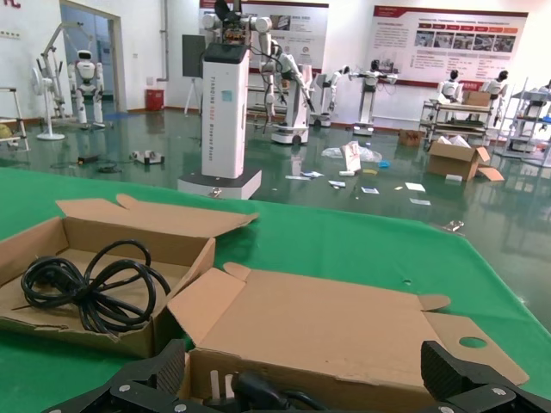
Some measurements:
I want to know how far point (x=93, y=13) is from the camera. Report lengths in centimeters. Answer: 525.0 cm.
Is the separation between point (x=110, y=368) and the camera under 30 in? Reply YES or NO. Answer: YES
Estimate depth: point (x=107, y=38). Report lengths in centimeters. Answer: Approximately 569.0 cm.
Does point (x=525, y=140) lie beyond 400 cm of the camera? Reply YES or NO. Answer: YES
